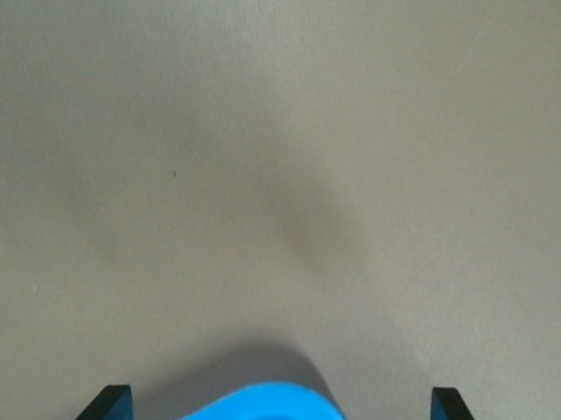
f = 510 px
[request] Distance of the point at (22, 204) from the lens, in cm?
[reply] Looks like 25.4 centimetres.
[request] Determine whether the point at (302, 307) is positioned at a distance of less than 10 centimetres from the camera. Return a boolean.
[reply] false
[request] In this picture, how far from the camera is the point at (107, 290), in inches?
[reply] Close to 10.0 inches.
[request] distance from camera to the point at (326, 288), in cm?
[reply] About 24.7 centimetres.
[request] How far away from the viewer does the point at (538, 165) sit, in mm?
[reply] It's 238 millimetres away.
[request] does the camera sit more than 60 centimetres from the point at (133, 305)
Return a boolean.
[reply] false
